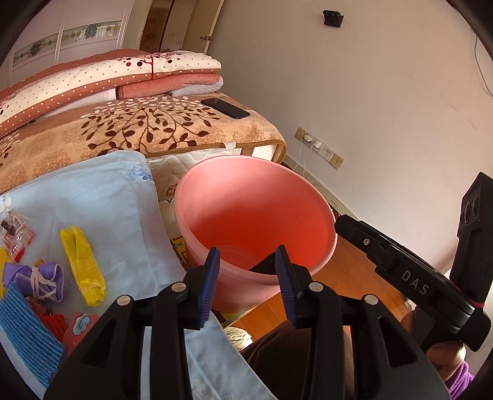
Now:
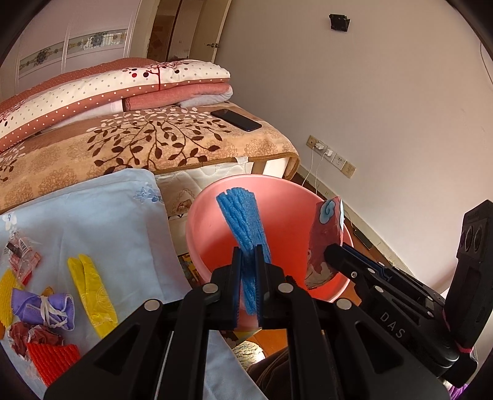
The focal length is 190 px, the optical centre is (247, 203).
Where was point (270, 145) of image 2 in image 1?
[258, 132]
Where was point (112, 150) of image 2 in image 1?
[106, 134]
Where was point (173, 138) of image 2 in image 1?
[164, 124]
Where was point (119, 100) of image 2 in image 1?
[113, 88]
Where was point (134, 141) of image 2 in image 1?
[126, 126]
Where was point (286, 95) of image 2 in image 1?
[276, 88]
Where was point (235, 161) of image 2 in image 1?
[223, 146]
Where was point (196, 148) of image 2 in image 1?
[186, 133]
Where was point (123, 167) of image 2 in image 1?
[115, 150]
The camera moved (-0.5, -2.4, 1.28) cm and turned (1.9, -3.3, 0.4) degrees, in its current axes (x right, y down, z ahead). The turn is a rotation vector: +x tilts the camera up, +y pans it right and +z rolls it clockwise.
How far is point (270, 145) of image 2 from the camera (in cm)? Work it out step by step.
In image 1: (258, 132)
Lens distortion: small
With the camera's turn undone = (258, 132) rotated by (-1.9, 3.3, -0.4) degrees = (268, 139)
Shift in y = 139 − 145 = -6 px, too small to triangulate
Depth ≈ 49.9 cm
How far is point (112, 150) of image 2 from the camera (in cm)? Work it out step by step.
In image 1: (106, 134)
Lens distortion: too large to triangulate
Depth ≈ 30.7 cm
